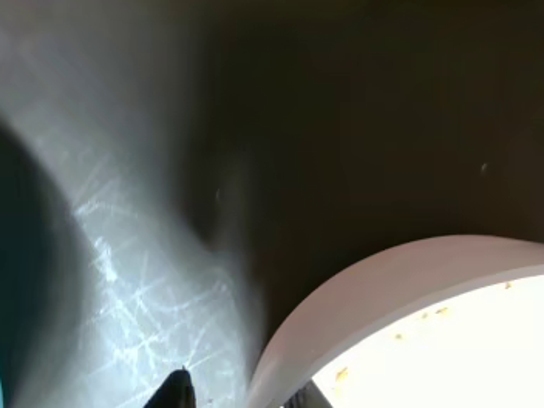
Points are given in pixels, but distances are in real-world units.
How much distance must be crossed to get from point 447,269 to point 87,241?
83 mm

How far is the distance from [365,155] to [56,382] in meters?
0.10

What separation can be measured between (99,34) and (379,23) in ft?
0.20

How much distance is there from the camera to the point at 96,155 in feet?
0.37

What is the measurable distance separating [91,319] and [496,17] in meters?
0.12

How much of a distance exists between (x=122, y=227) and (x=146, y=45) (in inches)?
1.66

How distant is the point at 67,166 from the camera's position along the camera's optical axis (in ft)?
0.37

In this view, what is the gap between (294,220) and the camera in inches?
4.82

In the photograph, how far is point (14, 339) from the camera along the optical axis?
123mm

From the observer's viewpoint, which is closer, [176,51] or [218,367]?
[176,51]

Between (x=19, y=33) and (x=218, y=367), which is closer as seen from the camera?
(x=19, y=33)

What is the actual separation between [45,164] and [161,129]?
0.093 feet

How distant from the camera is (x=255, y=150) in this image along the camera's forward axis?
11.7 centimetres

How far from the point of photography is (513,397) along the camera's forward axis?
0.13 m

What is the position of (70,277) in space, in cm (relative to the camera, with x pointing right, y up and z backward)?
(-5.0, -1.8, -12.1)

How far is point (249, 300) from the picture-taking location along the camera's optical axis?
127 millimetres

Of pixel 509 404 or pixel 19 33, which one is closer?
pixel 19 33

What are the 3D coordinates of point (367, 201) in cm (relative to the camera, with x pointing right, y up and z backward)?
(2.3, 0.0, -12.3)

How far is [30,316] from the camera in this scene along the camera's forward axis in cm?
12.2

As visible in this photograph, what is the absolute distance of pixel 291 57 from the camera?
0.11 meters

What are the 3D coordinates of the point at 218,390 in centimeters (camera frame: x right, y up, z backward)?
(-1.4, -5.0, -13.2)
